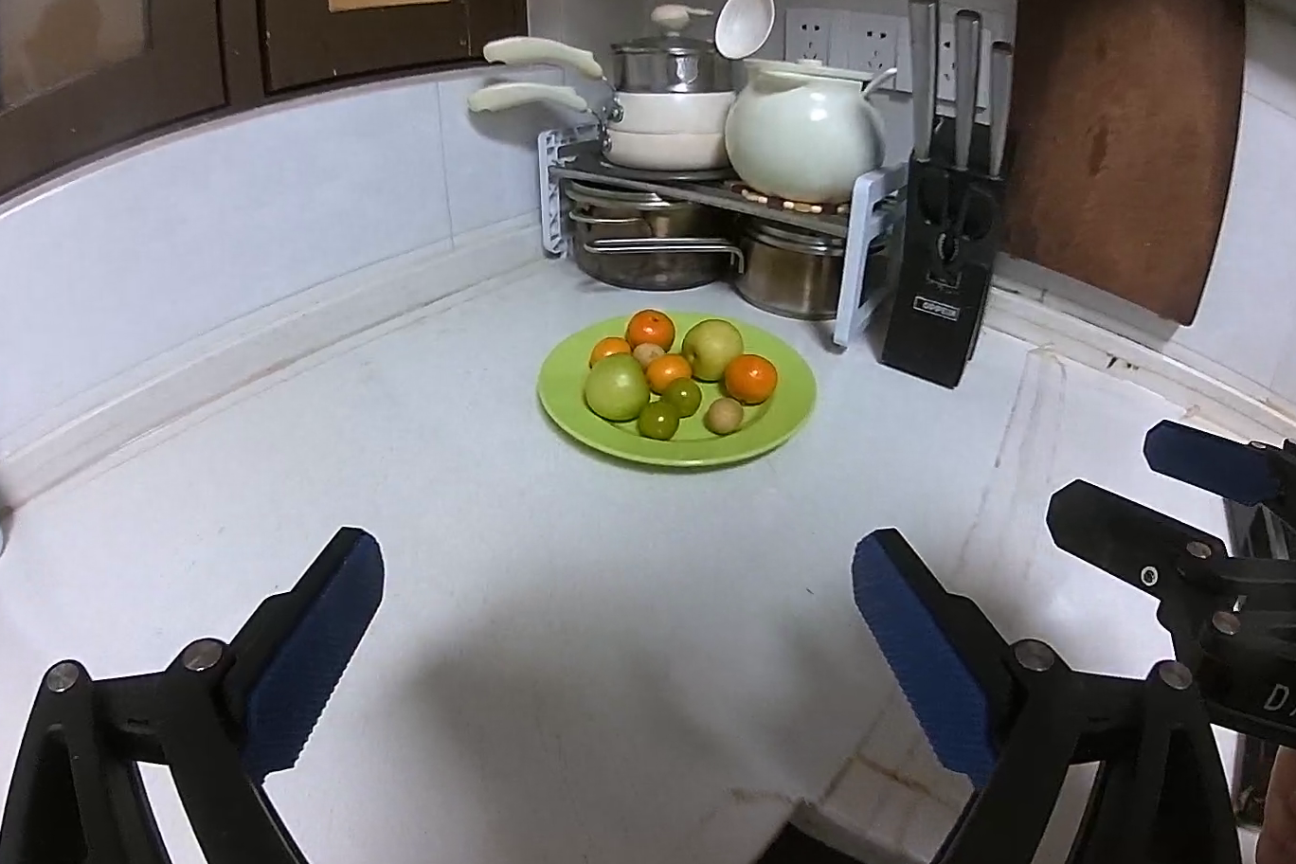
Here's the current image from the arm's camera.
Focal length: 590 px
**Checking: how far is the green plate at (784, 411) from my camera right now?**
425mm

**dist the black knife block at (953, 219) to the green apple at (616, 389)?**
304mm

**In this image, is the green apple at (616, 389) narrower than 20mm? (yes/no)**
no

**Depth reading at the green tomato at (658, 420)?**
409mm

